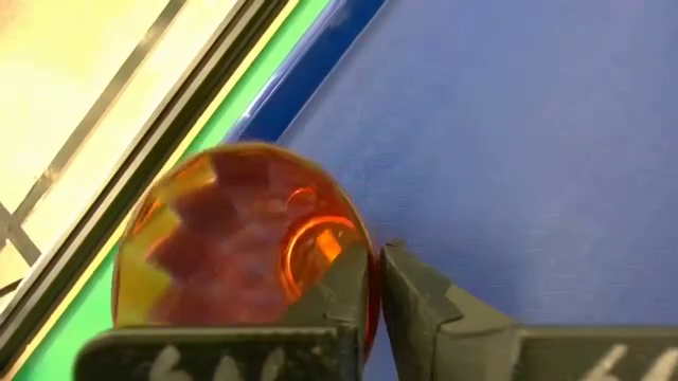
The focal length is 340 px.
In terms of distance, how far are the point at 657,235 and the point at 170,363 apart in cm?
23.2

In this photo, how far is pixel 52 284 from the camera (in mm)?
260

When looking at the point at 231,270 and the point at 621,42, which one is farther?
the point at 621,42

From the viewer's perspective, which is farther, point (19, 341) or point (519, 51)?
point (19, 341)

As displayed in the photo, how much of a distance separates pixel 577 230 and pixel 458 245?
0.064 metres

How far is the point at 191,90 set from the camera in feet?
0.810

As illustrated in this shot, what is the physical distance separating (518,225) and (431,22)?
0.141 meters

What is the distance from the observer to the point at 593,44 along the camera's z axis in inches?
7.84

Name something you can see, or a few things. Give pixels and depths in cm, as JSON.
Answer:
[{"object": "translucent red cup", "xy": [245, 238], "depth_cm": 12.2}]

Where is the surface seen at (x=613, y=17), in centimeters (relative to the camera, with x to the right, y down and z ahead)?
(15.9, -10.3, 19.8)

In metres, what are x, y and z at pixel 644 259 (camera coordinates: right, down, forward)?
(0.159, 0.035, 0.178)

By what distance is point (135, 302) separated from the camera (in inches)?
4.44

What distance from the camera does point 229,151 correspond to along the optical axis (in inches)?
4.40

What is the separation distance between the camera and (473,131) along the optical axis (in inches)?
8.20

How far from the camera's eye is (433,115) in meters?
0.216

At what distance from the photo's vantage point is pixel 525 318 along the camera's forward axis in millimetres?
190

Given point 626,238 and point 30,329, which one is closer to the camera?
point 626,238

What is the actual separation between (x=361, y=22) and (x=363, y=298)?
0.210m
